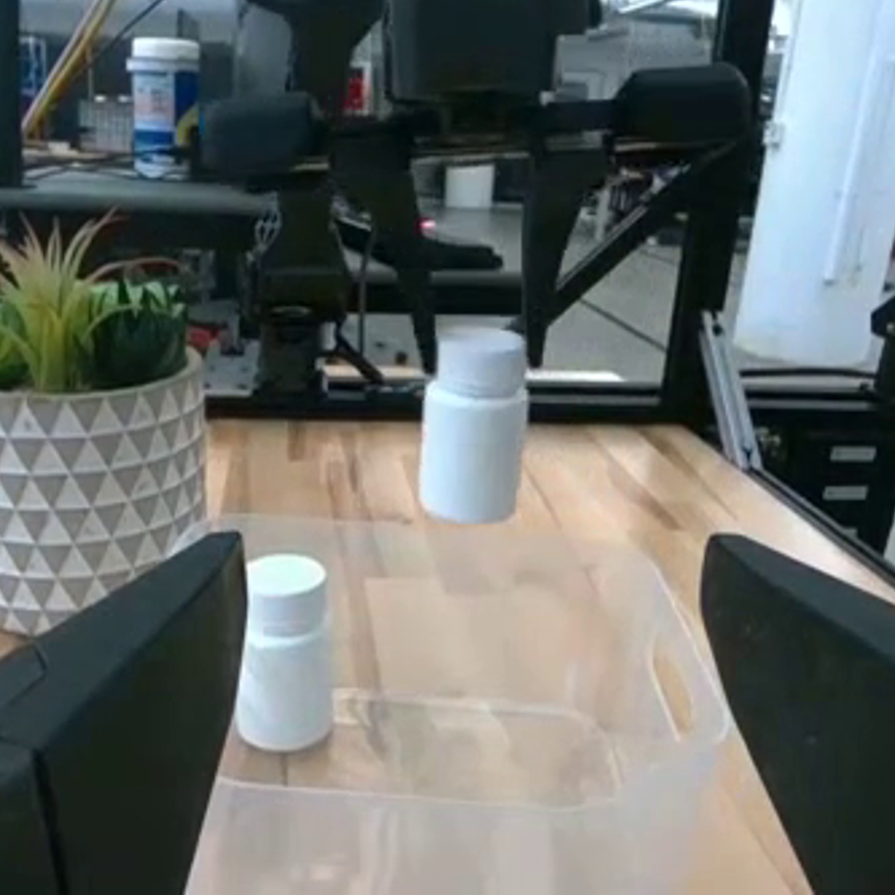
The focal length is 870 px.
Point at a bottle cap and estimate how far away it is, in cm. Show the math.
Position in the image: (288, 576)
Edge pixels: (287, 555), (287, 635)
Size in the image = 635 − 555 = 80 px
Actual size ≈ 3.3 cm
Depth = focal length × actual size ÷ size in the image = 870 × 3.3 ÷ 80 = 35.9 cm
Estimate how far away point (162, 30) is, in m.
1.481
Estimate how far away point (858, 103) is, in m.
3.282
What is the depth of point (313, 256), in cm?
72.0
